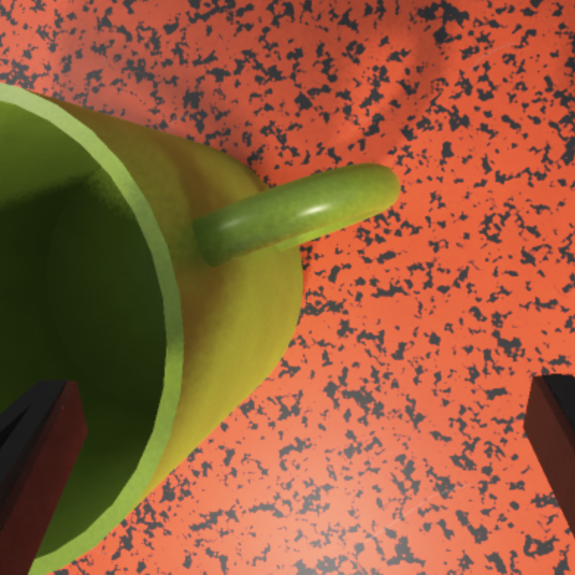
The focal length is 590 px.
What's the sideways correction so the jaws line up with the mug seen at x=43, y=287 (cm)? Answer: 8.5 to the left
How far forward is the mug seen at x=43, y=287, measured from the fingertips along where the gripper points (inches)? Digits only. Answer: 4.0
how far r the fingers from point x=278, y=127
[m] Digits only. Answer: 0.113
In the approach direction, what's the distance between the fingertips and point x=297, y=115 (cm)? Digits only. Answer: 11.3
